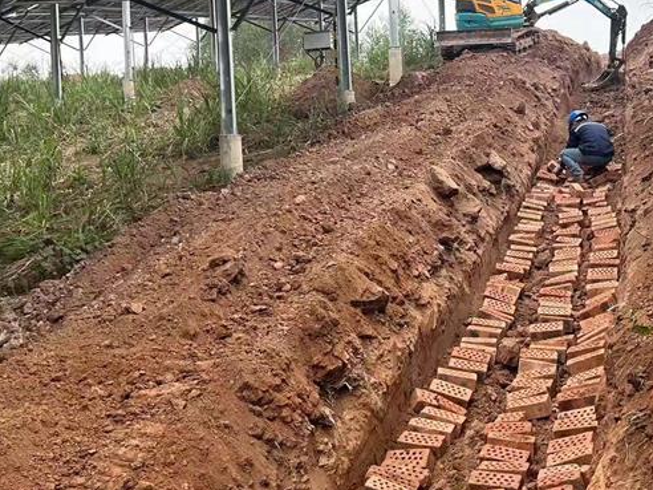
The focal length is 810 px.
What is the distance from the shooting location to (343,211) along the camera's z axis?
651 cm

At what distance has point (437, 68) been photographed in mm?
14128

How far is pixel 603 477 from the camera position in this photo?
3291mm

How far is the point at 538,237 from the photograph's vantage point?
302 inches

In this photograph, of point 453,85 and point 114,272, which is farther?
point 453,85

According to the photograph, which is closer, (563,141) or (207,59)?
(563,141)

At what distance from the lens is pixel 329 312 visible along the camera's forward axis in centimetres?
512

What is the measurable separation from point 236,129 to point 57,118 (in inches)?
118

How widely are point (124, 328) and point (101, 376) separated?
49 cm

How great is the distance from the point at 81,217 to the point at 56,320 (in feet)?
6.30

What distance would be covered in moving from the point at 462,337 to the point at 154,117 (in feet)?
22.3

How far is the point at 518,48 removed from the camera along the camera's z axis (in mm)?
13995

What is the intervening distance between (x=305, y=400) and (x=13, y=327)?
212 cm

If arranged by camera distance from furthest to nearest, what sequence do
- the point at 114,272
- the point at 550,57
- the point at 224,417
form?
the point at 550,57, the point at 114,272, the point at 224,417

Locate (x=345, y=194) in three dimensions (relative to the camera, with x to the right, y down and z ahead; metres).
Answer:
(0.17, -0.42, 6.82)

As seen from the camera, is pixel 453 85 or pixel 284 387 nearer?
pixel 284 387

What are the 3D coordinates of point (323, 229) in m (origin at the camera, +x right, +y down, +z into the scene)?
(-0.02, -0.12, 6.18)

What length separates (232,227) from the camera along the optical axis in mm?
6234

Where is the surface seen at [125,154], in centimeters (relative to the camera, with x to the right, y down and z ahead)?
(-201, -92, 853)

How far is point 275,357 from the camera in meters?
4.65

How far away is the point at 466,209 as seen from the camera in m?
7.36

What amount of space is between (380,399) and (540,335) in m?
1.42

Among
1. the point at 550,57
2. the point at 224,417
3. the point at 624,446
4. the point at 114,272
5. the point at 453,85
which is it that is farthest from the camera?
the point at 550,57
